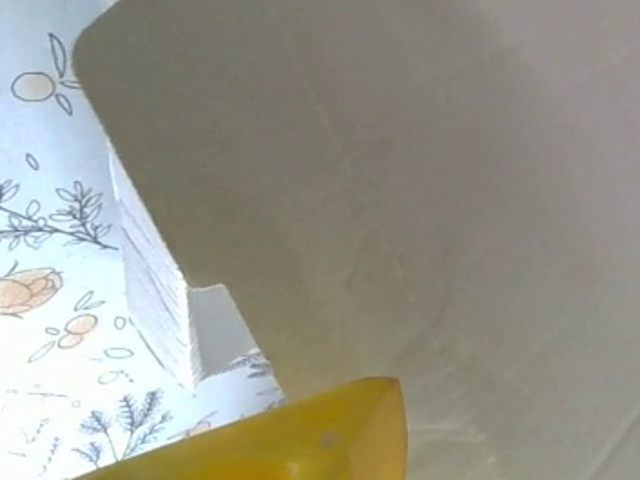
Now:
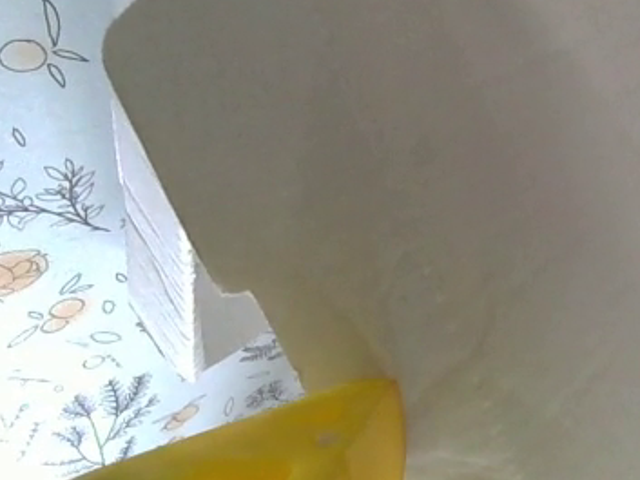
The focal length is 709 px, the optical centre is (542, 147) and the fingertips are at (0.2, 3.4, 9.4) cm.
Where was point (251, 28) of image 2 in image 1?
[217, 38]
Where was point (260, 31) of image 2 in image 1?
[225, 40]
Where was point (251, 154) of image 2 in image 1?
[222, 146]
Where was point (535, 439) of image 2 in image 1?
[495, 402]
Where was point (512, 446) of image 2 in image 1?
[473, 408]
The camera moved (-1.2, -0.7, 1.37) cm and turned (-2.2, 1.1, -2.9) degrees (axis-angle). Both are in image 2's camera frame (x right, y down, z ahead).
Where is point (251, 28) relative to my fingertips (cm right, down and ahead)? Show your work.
In image 1: (217, 38)
Lens distortion: small
Without the rotation = (217, 38) rotated by (2.2, -1.1, 2.9) degrees = (205, -8)
Disparity in x = 205 - 251 = -46 px
Pixels from centre = 205 - 542 = -337 px
Depth = (focal length * move right - pixels from centre * move ahead) / disparity = (709 * (-1.2) - (-337) * 1.37) / (-46) = (-850.8 - (-461.69)) / (-46) = -389.11 / (-46) = 8.5 cm
Right of the camera = (x - centre x) * depth / focal length = (251 - 542) * 8.5 / 709 = -3.5 cm
Down from the camera = (y - centre y) * depth / focal length = (28 - 147) * 8.5 / 709 = -1.4 cm
Offset = (right, down, depth) - fingertips = (-3.5, -1.4, 8.5) - (0.2, 3.4, 9.4) = (-3.7, -4.8, -0.9) cm
If I closed now, would that point be between the fingertips? no
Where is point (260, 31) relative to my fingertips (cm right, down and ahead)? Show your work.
In image 1: (225, 40)
Lens distortion: small
Without the rotation = (225, 40) rotated by (2.2, -1.1, 2.9) degrees = (213, -6)
Disparity in x = 213 - 260 = -47 px
Pixels from centre = 213 - 542 = -329 px
Depth = (focal length * move right - pixels from centre * move ahead) / disparity = (709 * (-1.2) - (-329) * 1.37) / (-47) = (-850.8 - (-450.73)) / (-47) = -400.07 / (-47) = 8.5 cm
Right of the camera = (x - centre x) * depth / focal length = (260 - 542) * 8.5 / 709 = -3.4 cm
Down from the camera = (y - centre y) * depth / focal length = (31 - 147) * 8.5 / 709 = -1.4 cm
Offset = (right, down, depth) - fingertips = (-3.4, -1.4, 8.5) - (0.2, 3.4, 9.4) = (-3.6, -4.8, -0.9) cm
If I closed now, would that point be between the fingertips? no
